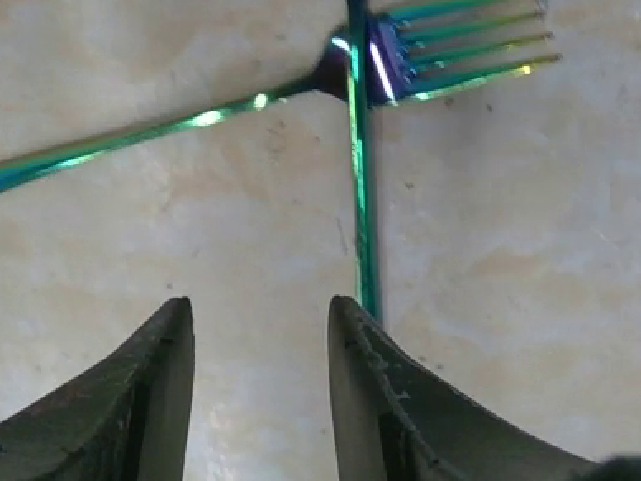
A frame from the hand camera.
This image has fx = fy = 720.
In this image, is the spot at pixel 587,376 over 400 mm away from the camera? No
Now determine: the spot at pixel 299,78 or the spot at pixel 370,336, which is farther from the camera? The spot at pixel 299,78
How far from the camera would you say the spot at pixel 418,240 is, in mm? 205 mm
